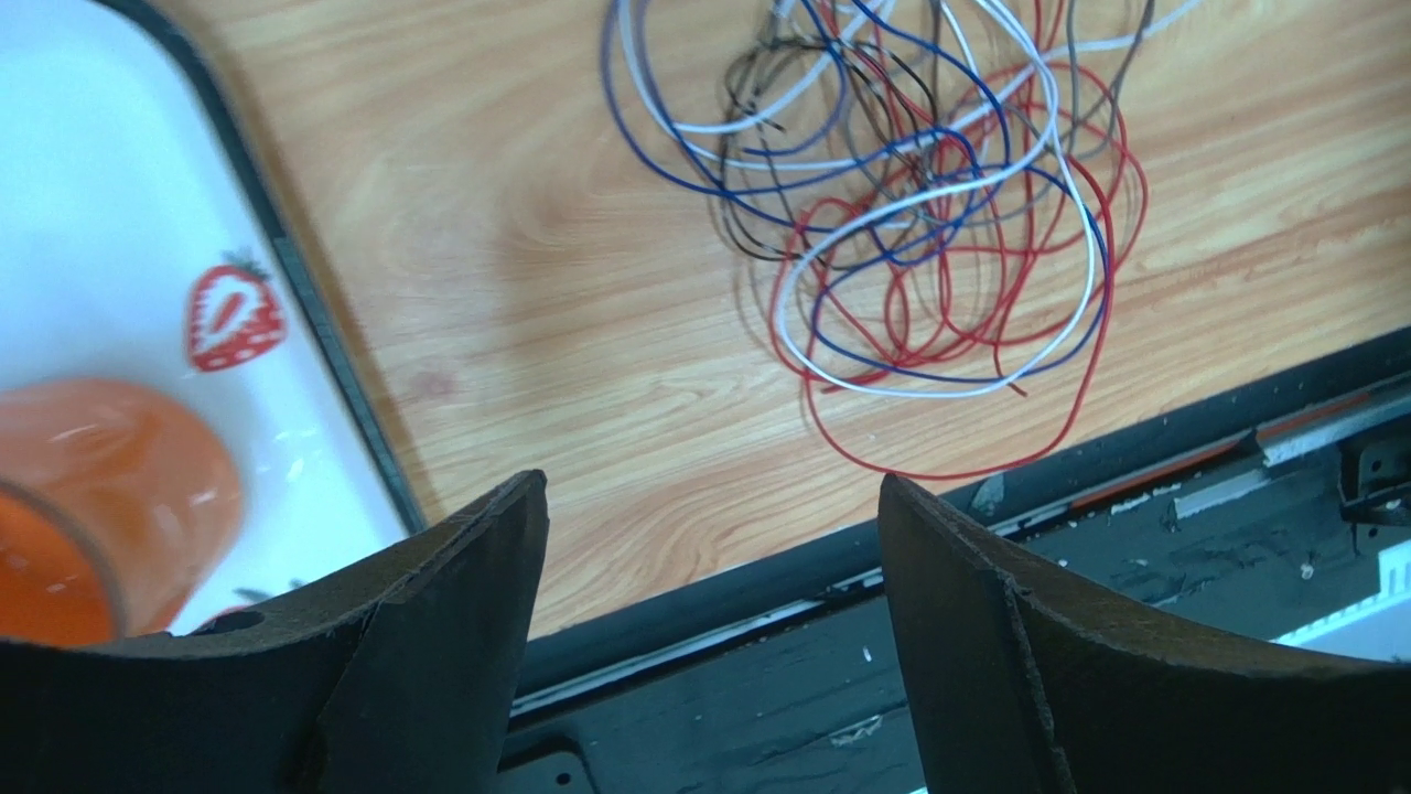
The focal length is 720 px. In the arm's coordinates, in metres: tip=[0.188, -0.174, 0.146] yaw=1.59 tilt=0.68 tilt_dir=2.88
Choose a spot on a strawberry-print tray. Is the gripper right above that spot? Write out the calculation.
Strawberry-print tray: at (159, 293)
Where the gripper would land: (637, 373)
Gap right in the image ≈ -0.157 m
Gap up in the image ≈ 0.033 m
Image right, in the arm's axes = (cos(yaw), sin(yaw)) = (cos(1.59), sin(1.59)) = (-0.019, 1.000)
Image up, in the arm's axes = (-sin(yaw), cos(yaw)) = (-1.000, -0.019)
Move = gap right × image right + gap up × image up = -0.157 × (-0.019, 1.000) + 0.033 × (-1.000, -0.019) = (-0.030, -0.158) m
Goal = tip + move = (0.188, -0.174) + (-0.030, -0.158) = (0.158, -0.332) m
Length of the move = √((-0.030)² + (-0.158)²) = 0.161 m
Lined up (within 0.02 m)? 0.161 ≥ 0.02, so no
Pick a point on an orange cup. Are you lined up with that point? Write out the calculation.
Orange cup: at (119, 481)
Where the gripper would land: (637, 373)
Gap right in the image ≈ -0.148 m
Gap up in the image ≈ -0.013 m
Image right, in the arm's axes = (cos(yaw), sin(yaw)) = (cos(1.59), sin(1.59)) = (-0.019, 1.000)
Image up, in the arm's axes = (-sin(yaw), cos(yaw)) = (-1.000, -0.019)
Move = gap right × image right + gap up × image up = -0.148 × (-0.019, 1.000) + (-0.013) × (-1.000, -0.019) = (0.016, -0.148) m
Goal = tip + move = (0.188, -0.174) + (0.016, -0.148) = (0.204, -0.322) m
Length of the move = √(0.016² + (-0.148)²) = 0.149 m
Lined up (within 0.02 m)? 0.149 ≥ 0.02, so no
